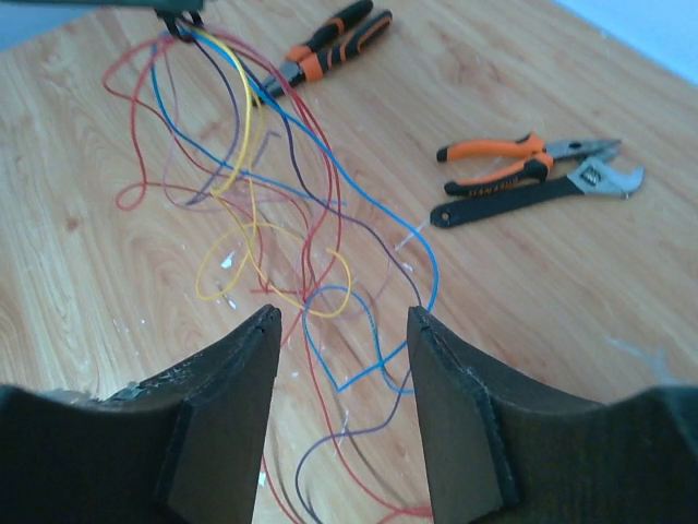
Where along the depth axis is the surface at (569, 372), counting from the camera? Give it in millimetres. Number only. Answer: 310
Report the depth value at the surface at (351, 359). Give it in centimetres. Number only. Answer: 33.1
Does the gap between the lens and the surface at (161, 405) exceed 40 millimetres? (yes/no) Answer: Yes
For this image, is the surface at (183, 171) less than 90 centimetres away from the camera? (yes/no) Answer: Yes
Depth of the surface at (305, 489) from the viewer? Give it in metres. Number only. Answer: 0.292
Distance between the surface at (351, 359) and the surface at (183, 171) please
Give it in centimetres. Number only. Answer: 26.3
